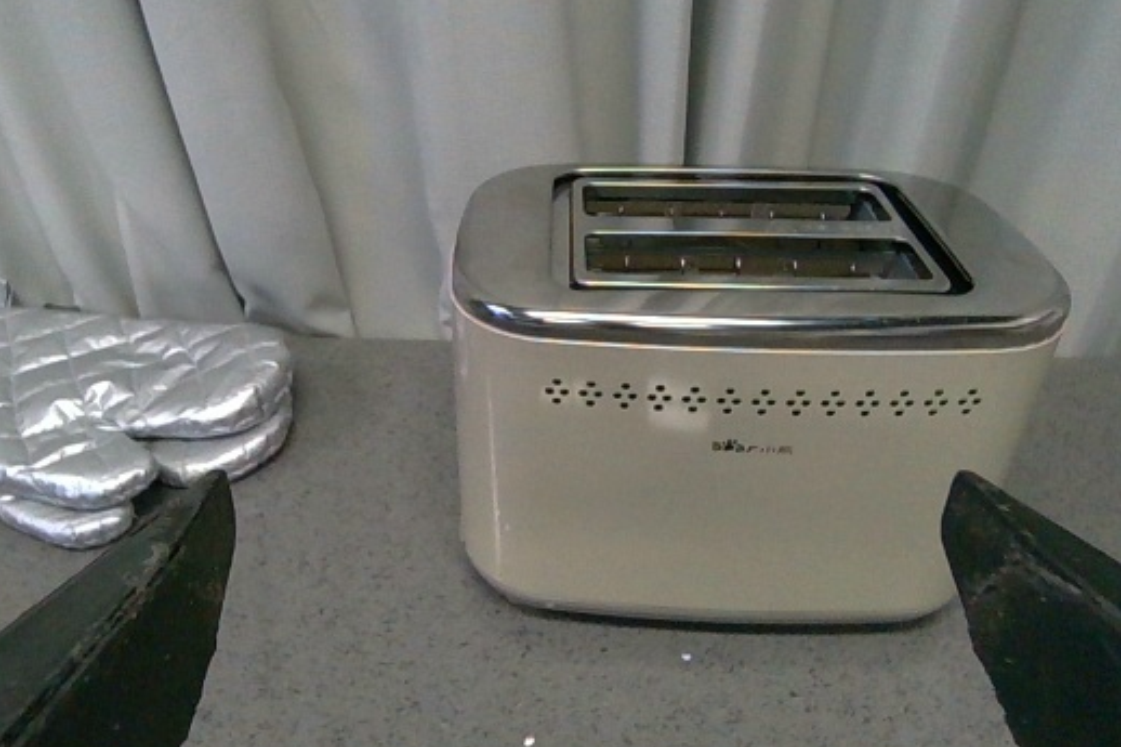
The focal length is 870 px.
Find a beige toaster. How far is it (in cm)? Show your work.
Position in the image: (732, 377)
Endpoints: (458, 392), (1034, 399)
Span in the image = sqrt((1034 - 458)^2 + (399 - 392)^2) = 576 px
Actual span: about 23.1 cm
Distance from the camera = focal length * actual span / span in the image = 870 * 23.1 / 576 = 34.9 cm
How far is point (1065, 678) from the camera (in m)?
0.080
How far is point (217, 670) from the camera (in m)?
0.399
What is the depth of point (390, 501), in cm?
49.3
